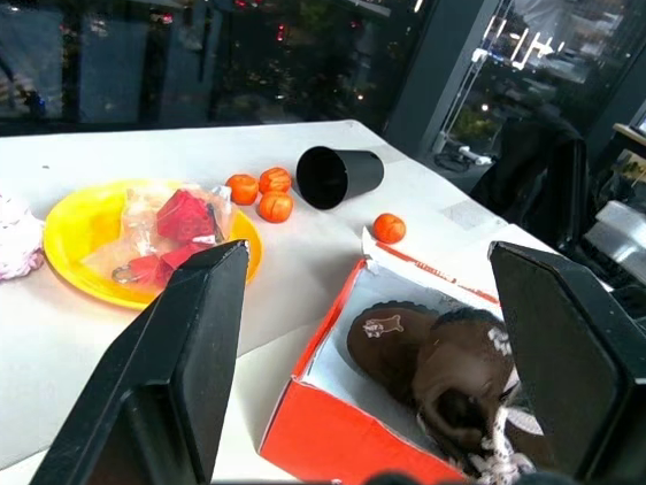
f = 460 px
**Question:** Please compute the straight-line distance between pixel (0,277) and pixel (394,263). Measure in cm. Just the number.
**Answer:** 30.7

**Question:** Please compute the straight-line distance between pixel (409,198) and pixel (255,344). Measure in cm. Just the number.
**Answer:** 41.8

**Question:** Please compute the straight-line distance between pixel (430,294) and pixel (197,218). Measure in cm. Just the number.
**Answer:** 21.7

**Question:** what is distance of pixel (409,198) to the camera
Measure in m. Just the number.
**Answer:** 0.716

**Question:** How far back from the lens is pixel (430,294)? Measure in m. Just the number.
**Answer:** 0.379

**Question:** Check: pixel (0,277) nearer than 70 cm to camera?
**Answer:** Yep

